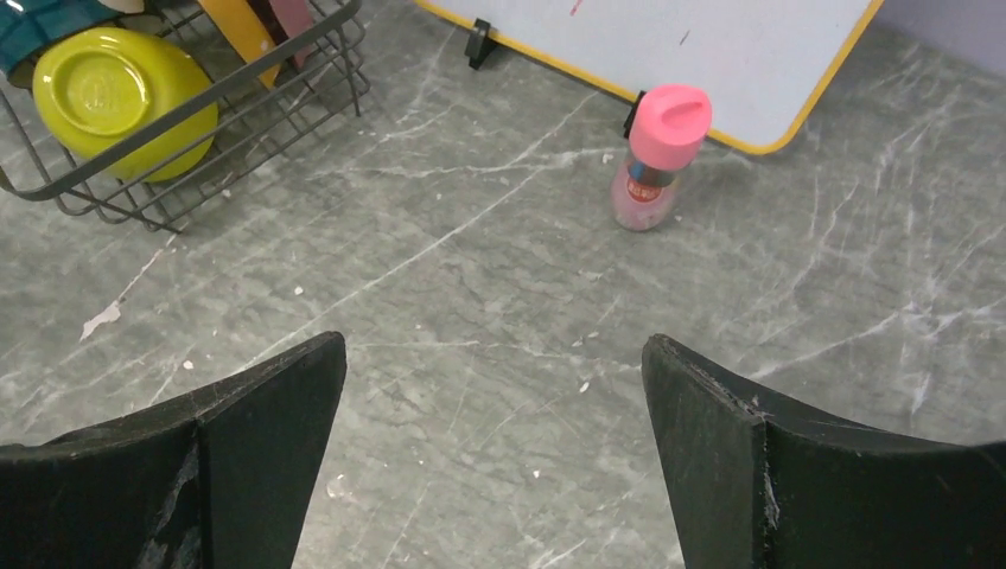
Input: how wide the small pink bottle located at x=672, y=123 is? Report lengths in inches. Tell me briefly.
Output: I'd say 1.4 inches.
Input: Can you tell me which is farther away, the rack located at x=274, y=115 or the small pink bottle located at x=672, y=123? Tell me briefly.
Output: the rack
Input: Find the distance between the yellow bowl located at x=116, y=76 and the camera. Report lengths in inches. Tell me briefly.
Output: Looks like 13.8 inches.
